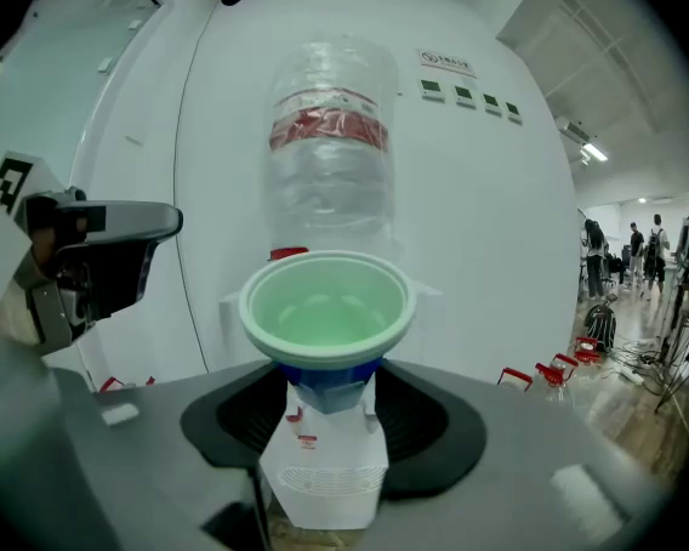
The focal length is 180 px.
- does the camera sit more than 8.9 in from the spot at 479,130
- Yes
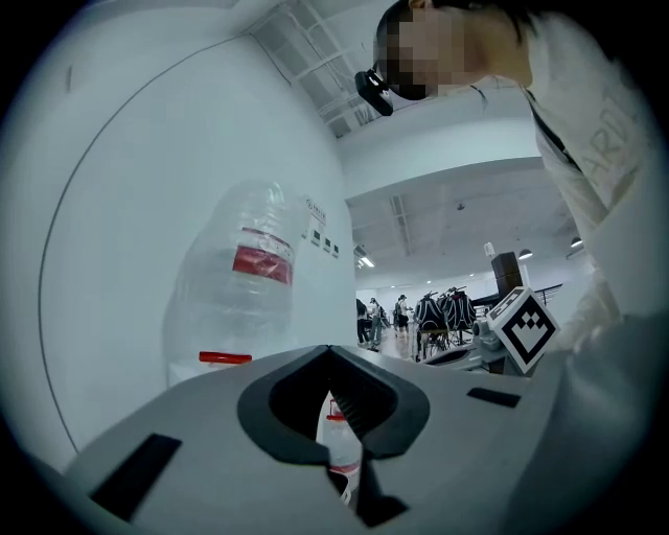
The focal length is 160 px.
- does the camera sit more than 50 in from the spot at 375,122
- Yes
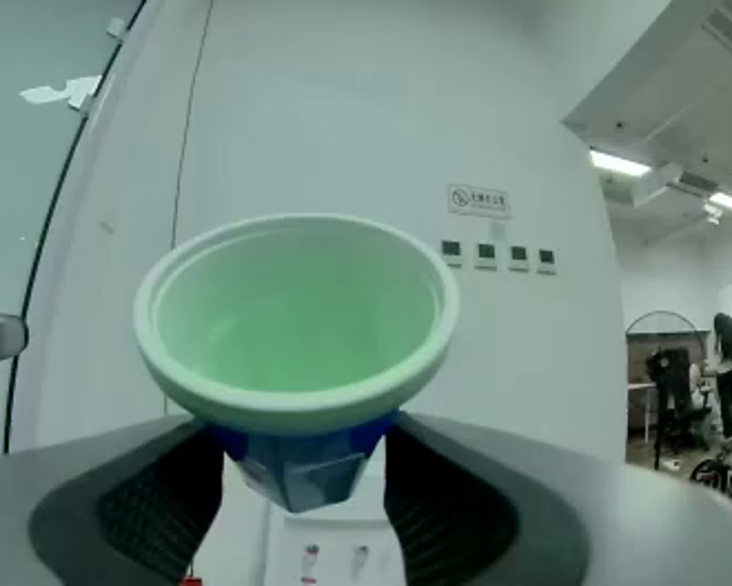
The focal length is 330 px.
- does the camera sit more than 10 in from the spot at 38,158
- Yes
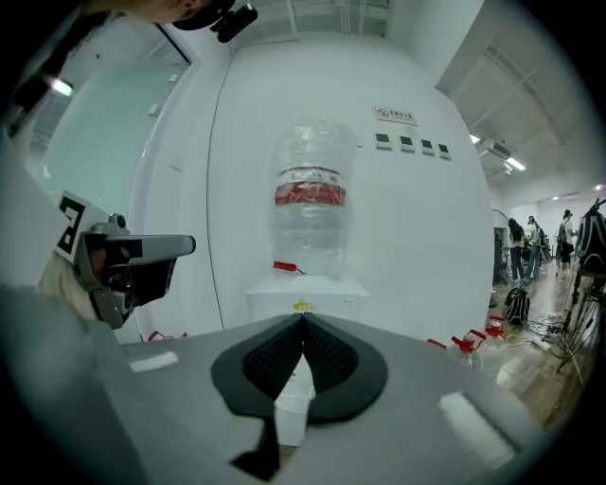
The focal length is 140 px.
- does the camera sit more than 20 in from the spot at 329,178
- No
